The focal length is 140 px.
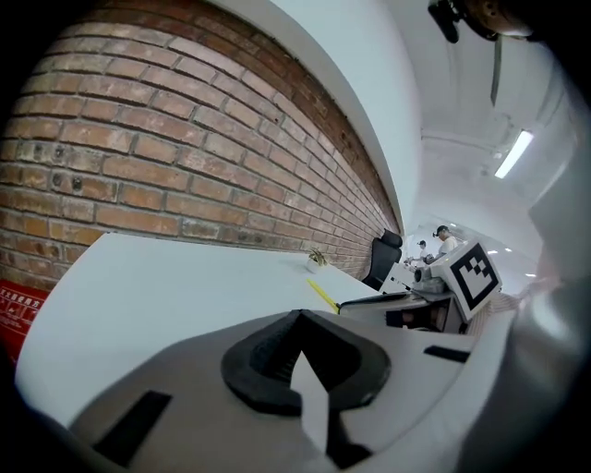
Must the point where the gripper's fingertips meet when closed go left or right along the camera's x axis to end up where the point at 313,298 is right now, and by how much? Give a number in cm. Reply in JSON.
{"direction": "right", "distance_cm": 3.2}

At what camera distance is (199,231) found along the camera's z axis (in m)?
0.343

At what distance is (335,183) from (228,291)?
659mm

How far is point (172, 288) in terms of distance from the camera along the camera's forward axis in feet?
0.560

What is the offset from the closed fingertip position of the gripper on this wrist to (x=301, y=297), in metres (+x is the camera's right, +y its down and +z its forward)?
(0.002, 0.083, 0.193)

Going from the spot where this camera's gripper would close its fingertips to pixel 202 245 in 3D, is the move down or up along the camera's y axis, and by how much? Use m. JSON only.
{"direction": "up", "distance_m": 0.033}

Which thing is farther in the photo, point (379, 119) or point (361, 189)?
point (361, 189)

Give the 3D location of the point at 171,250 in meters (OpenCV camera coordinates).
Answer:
(-0.293, 0.029, 0.259)

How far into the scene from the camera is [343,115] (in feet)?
1.727

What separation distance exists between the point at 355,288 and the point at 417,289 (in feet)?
1.096

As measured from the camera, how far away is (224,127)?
286mm

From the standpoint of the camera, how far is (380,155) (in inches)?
26.16

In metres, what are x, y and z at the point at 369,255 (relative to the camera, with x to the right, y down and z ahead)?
(0.874, 0.206, 1.548)

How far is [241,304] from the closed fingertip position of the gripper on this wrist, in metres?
0.159

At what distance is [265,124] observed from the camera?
13.79 inches

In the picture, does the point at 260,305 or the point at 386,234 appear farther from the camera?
the point at 386,234

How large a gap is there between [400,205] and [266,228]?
150.5 centimetres

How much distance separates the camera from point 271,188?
45.0 cm

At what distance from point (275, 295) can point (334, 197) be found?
0.588m

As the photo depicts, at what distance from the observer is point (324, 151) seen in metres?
0.543

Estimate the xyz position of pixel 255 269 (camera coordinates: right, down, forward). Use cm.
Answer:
(-11.0, 8.2, 35.3)

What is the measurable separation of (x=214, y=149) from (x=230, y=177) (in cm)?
8.9

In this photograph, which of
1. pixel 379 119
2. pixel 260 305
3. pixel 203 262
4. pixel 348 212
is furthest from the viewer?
pixel 348 212

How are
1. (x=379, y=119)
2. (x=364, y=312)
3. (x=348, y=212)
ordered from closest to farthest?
(x=364, y=312) < (x=379, y=119) < (x=348, y=212)

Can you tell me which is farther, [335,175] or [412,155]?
[412,155]

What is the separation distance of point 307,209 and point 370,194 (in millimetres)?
708

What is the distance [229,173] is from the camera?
34.6cm
